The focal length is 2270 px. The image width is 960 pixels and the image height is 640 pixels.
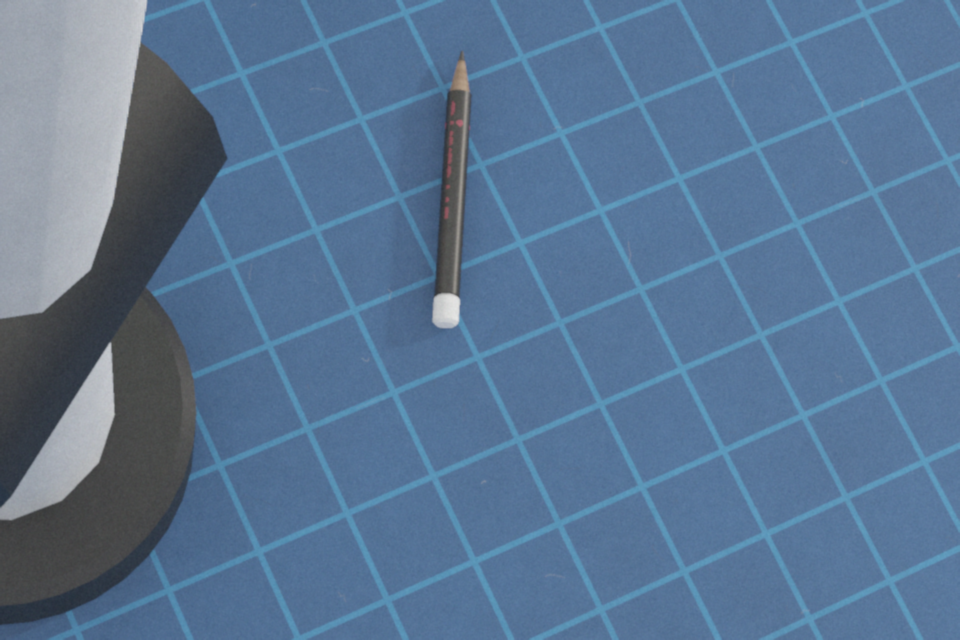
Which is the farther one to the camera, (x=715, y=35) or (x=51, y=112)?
(x=715, y=35)

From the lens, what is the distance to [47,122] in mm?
377

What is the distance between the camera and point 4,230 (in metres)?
0.422

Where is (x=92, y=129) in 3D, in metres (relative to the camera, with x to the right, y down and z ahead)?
(-0.068, -0.034, 0.402)

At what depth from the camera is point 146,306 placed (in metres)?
0.666

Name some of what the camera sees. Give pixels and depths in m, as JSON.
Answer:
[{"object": "pen", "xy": [452, 200], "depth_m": 0.719}]

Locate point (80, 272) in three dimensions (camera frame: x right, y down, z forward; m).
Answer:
(-0.086, -0.010, 0.487)

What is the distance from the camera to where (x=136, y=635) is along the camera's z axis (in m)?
0.670

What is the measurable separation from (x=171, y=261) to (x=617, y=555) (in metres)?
0.166

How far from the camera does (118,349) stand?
66.1 centimetres

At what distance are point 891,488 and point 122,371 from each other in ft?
0.799

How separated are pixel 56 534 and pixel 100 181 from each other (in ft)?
0.741

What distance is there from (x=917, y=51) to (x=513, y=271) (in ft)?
0.535

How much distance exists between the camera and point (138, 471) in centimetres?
65.0

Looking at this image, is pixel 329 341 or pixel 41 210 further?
pixel 329 341

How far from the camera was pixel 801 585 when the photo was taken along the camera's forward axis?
70.3 centimetres

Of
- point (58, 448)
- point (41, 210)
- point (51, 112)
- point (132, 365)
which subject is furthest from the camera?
point (132, 365)

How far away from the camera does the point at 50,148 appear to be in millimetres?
390
